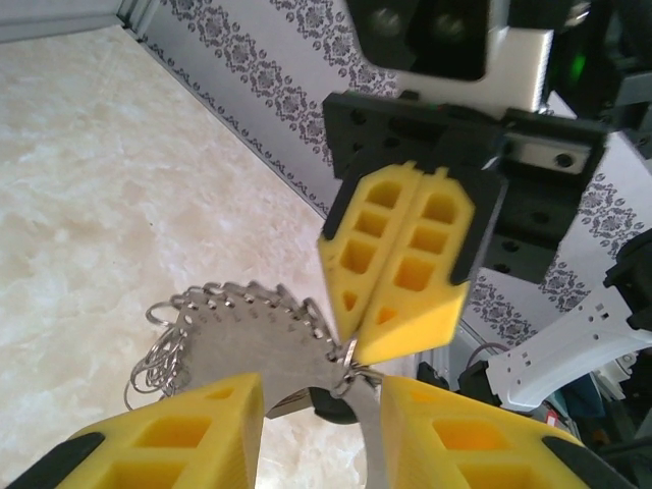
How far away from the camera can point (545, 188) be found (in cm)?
14.9

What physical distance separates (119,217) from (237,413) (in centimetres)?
42.1

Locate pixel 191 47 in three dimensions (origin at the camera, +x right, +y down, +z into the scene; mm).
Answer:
(-227, -356, 705)

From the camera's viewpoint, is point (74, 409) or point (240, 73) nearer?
point (74, 409)

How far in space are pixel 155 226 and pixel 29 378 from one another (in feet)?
0.669

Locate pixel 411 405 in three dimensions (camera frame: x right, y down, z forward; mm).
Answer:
(17, 30, 75)

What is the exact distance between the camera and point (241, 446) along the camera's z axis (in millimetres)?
74

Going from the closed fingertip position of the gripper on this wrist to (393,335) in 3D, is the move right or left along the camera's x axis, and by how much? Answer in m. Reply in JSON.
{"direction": "right", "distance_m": 0.022}

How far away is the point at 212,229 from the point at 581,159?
44.8 centimetres

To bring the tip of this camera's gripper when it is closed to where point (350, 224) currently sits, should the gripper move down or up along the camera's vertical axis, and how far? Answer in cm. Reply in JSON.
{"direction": "up", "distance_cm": 4.2}

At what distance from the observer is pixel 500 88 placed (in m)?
0.136

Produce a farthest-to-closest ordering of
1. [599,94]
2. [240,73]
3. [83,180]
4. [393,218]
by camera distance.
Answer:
[240,73] > [83,180] > [599,94] > [393,218]

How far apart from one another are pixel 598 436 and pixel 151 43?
13.235 ft

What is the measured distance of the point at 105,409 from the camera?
32.7 cm

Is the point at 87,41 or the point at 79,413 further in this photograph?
the point at 87,41

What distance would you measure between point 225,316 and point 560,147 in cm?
13.3

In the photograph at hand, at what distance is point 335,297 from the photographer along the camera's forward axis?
0.129m

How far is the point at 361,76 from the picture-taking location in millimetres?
663

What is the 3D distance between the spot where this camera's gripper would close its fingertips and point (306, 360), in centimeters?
4.4

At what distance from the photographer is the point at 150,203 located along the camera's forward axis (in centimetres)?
47.4

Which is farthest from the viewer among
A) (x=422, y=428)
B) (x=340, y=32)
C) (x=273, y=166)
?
(x=273, y=166)

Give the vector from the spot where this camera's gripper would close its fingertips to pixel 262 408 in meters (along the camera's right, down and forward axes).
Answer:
(-0.014, 0.003, 0.000)

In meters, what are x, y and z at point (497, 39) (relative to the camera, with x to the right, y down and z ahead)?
(0.050, -0.059, 0.112)

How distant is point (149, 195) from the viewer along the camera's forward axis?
480 mm

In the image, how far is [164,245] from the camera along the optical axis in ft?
1.495

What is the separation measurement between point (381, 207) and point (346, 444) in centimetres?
42.2

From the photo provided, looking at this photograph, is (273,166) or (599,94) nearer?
(599,94)
